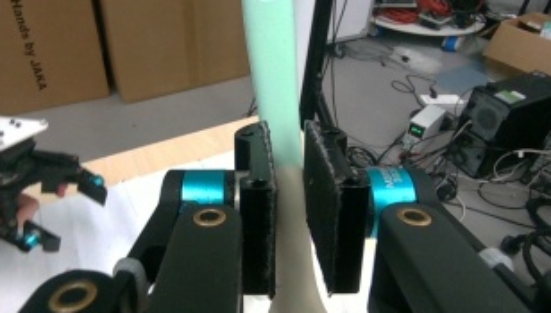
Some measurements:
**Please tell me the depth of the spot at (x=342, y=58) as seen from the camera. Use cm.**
The spot at (x=342, y=58) sits about 253.7 cm away.

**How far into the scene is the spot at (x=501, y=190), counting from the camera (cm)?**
166.3 cm from the camera.

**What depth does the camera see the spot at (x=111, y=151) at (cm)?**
Roughly 166.6 cm from the viewpoint.

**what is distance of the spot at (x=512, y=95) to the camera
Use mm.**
I'd say 1535 mm.

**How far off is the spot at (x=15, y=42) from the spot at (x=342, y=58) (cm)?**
Best guess: 184.0 cm.

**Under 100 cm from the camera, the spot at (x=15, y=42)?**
No

